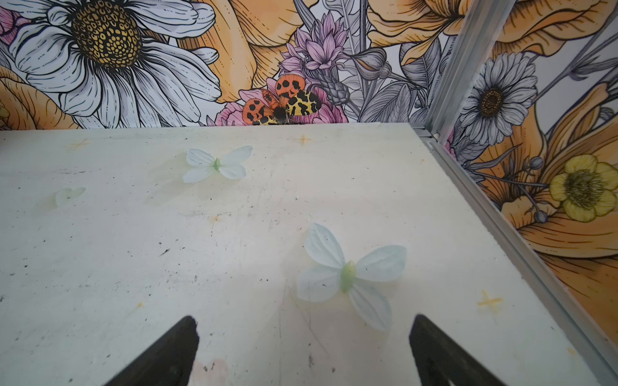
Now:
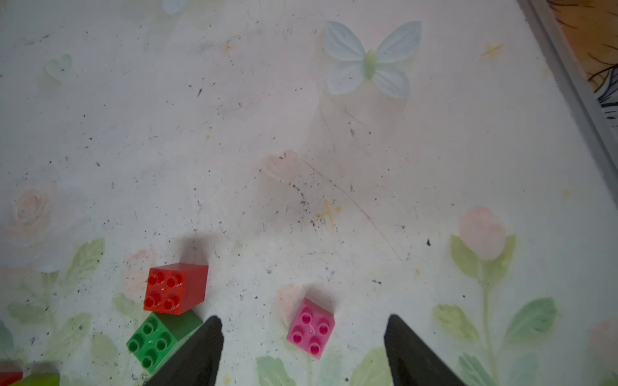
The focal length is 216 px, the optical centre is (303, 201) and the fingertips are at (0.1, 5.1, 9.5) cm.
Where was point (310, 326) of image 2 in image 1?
out of view
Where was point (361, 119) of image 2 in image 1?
[325, 345]
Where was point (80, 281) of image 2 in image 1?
out of view
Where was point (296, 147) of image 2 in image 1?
[232, 357]
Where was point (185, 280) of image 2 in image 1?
out of view
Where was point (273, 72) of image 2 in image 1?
[245, 254]
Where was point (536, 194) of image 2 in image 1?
out of view
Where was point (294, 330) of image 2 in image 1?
out of view
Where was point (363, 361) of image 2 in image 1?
out of view
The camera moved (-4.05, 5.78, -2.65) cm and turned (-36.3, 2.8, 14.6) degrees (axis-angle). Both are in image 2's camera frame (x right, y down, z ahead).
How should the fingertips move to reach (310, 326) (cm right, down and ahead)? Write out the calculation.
Match in image 1: out of view, so can't triangulate
Estimated depth ≈ 18.5 cm
Right of the camera ≈ 0.6 cm
Down from the camera ≈ 9.9 cm
From the fingertips = (right, down, depth) - fingertips = (0.6, 9.9, 18.5) - (0.1, 5.1, 9.5) = (0.5, 4.8, 9.0) cm
Between the fingers? no
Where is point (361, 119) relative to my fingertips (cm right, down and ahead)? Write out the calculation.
Match in image 1: (325, 345)
Lens distortion: small, but non-square pixels can throw off triangulation
Estimated depth ≈ 22.4 cm
Right of the camera ≈ 6.0 cm
Down from the camera ≈ -7.9 cm
From the fingertips = (right, down, depth) - fingertips = (6.0, -7.9, 22.4) - (0.1, 5.1, 9.5) = (5.9, -13.0, 12.9) cm
Between the fingers? no
